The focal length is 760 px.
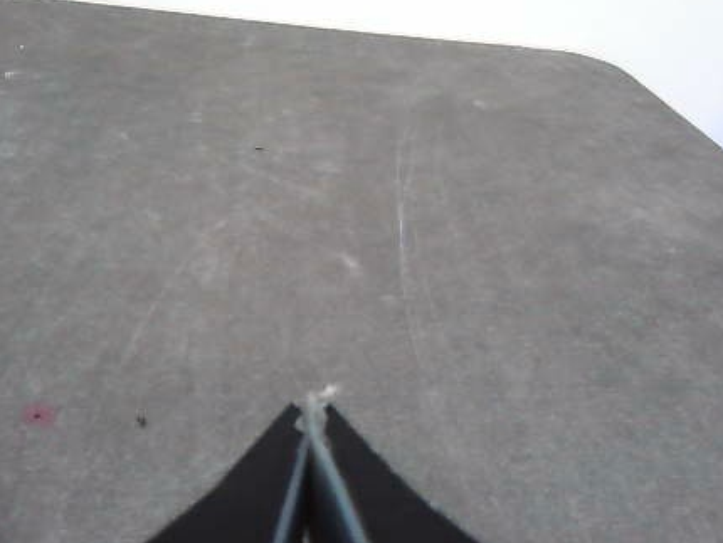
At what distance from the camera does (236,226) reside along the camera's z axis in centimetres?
40.7

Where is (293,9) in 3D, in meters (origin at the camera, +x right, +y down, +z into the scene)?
(-0.066, -0.255, 0.735)

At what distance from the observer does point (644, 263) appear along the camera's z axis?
0.452 meters

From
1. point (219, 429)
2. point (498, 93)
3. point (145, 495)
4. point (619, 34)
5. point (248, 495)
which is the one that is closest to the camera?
point (248, 495)

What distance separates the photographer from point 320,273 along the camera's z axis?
0.383 meters

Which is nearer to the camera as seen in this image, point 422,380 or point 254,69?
point 422,380

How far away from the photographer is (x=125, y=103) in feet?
1.692

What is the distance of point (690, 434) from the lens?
13.03 inches

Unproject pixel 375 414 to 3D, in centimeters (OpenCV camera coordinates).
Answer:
(0.6, 5.7, 30.5)

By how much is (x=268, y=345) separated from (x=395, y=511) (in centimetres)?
24.1

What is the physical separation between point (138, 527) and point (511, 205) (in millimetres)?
321

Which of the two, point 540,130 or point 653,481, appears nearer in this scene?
point 653,481

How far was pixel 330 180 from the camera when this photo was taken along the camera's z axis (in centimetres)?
47.2

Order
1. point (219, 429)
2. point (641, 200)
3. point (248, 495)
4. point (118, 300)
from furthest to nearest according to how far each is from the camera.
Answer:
1. point (641, 200)
2. point (118, 300)
3. point (219, 429)
4. point (248, 495)

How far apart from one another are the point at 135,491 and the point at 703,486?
21.7cm

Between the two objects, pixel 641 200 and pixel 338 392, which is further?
pixel 641 200

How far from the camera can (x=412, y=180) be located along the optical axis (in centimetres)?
49.2

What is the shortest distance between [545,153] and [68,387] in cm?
39.9

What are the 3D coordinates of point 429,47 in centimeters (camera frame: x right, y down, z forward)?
(6.7, -22.1, 75.3)

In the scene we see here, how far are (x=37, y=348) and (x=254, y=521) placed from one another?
24.3 centimetres

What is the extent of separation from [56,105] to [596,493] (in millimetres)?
404

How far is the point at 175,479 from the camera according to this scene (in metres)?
0.260

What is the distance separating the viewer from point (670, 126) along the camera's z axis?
663mm
